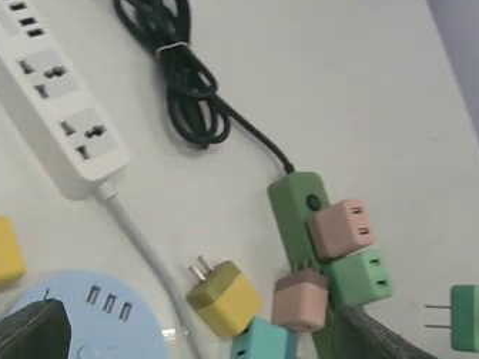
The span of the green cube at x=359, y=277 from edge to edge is forty-seven millimetres.
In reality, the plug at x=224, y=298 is sixty millimetres wide.
